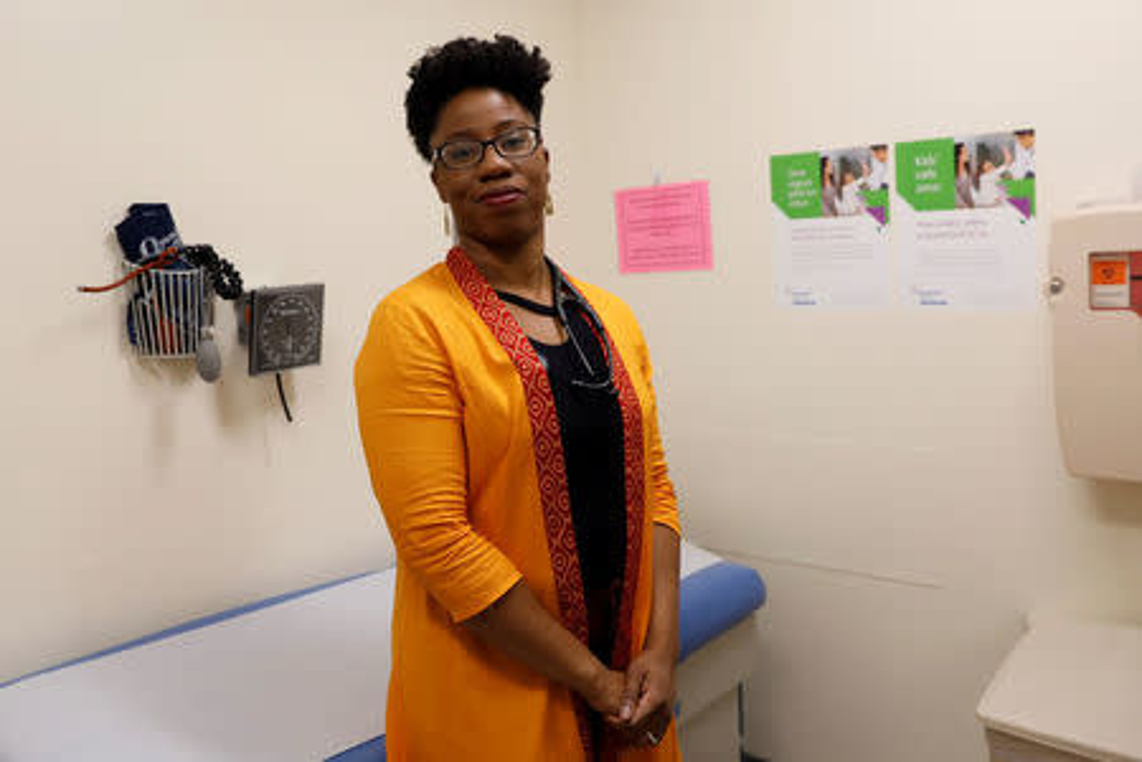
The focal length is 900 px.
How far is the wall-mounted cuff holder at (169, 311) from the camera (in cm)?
147.9
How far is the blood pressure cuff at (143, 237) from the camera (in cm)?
146.1
